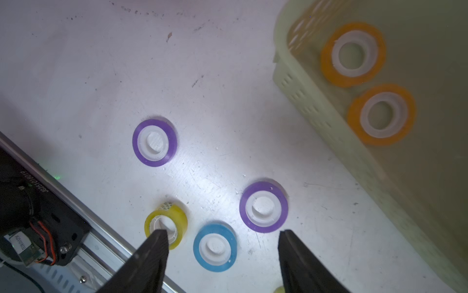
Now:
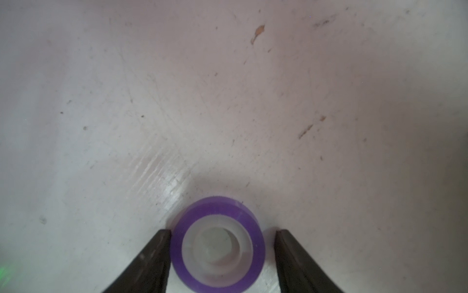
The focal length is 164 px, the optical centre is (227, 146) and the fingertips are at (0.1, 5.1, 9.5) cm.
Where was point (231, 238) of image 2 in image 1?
[163, 138]
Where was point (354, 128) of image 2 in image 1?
[217, 79]
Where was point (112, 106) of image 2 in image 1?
[107, 78]
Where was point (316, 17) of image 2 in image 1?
[195, 26]
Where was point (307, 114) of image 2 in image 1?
[195, 74]
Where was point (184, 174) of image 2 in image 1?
[141, 108]
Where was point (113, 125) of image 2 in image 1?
[108, 87]
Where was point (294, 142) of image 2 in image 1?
[190, 89]
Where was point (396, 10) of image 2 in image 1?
[232, 18]
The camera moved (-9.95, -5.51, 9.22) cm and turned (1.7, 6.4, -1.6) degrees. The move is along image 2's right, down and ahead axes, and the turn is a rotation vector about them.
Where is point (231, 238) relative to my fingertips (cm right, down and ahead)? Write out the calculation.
Match in image 1: (163, 138)
Lens distortion: small
With the camera's turn undone = (163, 138) rotated by (-1.7, -6.4, 1.6) degrees = (141, 140)
Parallax in y = 140 - 238 = -98 px
Pixels from centre = 140 - 146 = -6 px
Depth = (focal length × move down - pixels from centre × move ahead) / parallax = (164 × (-5.51) - (-6) × 9.22) / (-98) = (-903.64 - (-55.32)) / (-98) = -848.32 / (-98) = 8.7 cm
Right of the camera ≈ 0.2 cm
Down from the camera ≈ 4.5 cm
From the fingertips = (right, down, depth) - fingertips = (0.2, 4.5, 8.7) - (0.1, 5.1, 9.5) = (0.1, -0.6, -0.8) cm
Between the fingers? yes
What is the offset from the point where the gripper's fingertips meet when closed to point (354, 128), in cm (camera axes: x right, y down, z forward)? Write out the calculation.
Match in image 1: (217, 79)
Lens distortion: small
With the camera's turn undone = (217, 79) rotated by (-1.7, -6.4, 1.6) degrees = (200, 83)
Parallax in x = 200 - 354 = -154 px
Pixels from centre = 200 - 227 = -27 px
Depth = (focal length × move right - pixels from centre × move ahead) / parallax = (164 × (-9.95) - (-27) × 9.22) / (-154) = (-1631.8 - (-248.94)) / (-154) = -1382.86 / (-154) = 9.0 cm
Right of the camera = (x - centre x) × depth / focal length = (354 - 227) × 9.0 / 164 = 7.0 cm
Down from the camera = (y - centre y) × depth / focal length = (128 - 146) × 9.0 / 164 = -1.0 cm
From the fingertips = (right, down, depth) - fingertips = (7.0, -1.0, 9.0) - (0.1, 5.1, 9.5) = (6.9, -6.1, -0.5) cm
Between the fingers? no
